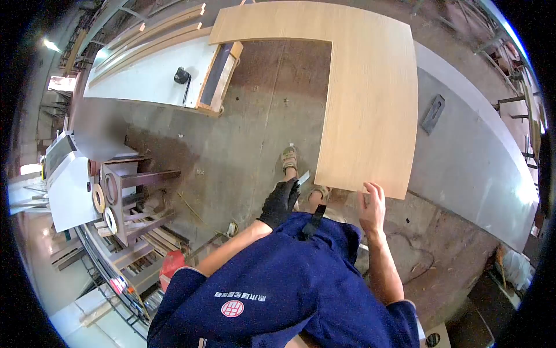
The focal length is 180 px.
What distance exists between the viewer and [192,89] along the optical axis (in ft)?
1.937

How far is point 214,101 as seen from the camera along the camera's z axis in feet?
3.832

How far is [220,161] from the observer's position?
4.862 ft

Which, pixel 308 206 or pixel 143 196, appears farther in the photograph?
pixel 143 196

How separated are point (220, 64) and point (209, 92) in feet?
0.436

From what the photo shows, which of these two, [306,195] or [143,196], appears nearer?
[306,195]

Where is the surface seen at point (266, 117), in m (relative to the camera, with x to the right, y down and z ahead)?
(-0.106, -0.443, 1.340)

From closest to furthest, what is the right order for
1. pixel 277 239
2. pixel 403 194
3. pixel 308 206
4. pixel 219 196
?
pixel 277 239 < pixel 403 194 < pixel 308 206 < pixel 219 196

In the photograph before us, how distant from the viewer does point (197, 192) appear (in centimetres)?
158.5

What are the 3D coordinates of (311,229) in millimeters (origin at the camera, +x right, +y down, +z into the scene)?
(90, 159, 493)

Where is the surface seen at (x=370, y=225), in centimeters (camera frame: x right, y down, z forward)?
(24.3, 13.7, 42.5)

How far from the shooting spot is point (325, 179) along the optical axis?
0.533m

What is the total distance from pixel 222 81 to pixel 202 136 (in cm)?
57.1

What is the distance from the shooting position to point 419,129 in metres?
0.454

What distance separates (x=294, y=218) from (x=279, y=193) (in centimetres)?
9.2

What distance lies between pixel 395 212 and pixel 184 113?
212.8cm

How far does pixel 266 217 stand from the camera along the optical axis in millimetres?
510

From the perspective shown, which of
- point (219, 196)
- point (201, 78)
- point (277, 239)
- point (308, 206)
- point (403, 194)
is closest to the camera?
point (277, 239)

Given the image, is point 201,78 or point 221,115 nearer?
point 201,78

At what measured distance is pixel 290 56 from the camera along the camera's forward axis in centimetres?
123.5

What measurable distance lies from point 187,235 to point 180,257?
65.6 centimetres

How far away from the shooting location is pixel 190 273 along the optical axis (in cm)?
29.0

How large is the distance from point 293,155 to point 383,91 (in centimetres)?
88.9
